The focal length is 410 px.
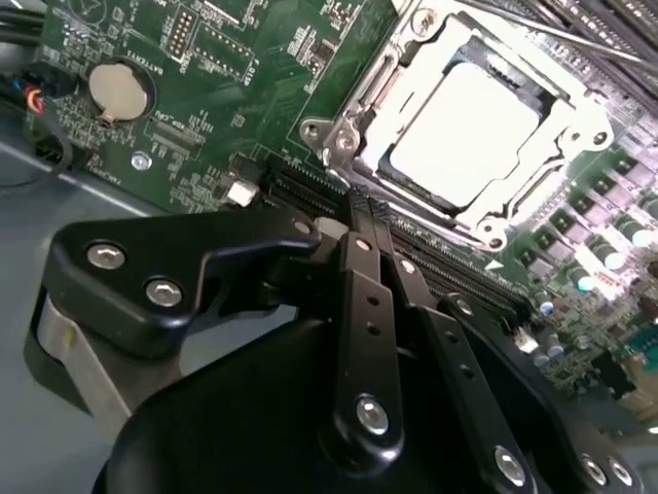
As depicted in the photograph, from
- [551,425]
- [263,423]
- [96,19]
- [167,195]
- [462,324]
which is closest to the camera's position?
[263,423]

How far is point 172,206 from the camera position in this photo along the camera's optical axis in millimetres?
174

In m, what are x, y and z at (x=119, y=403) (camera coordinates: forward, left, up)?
(0.063, 0.032, -0.025)

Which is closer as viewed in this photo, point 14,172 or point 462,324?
point 462,324

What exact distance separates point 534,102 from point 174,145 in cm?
13.5

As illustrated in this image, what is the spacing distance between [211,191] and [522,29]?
0.420 ft

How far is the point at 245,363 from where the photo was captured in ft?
0.23

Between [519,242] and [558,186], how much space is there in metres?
0.03

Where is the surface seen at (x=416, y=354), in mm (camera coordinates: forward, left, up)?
(91, -20, -25)

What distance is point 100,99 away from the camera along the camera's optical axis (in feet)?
0.47

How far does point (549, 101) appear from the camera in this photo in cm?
14.2

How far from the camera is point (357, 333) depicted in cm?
7.9

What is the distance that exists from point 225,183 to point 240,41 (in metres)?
0.05

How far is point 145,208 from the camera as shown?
17.1 cm

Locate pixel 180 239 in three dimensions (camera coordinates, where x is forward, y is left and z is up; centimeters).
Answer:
(8.6, 3.1, 0.1)

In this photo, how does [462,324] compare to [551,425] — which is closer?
[551,425]

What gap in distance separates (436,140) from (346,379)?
0.350 feet

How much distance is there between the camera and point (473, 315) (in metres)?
0.12

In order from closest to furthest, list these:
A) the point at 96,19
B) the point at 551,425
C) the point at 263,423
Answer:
1. the point at 263,423
2. the point at 551,425
3. the point at 96,19

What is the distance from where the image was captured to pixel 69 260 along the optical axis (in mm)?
68

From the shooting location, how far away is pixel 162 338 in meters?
0.07

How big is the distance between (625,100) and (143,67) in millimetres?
173

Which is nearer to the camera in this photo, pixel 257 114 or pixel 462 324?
pixel 462 324
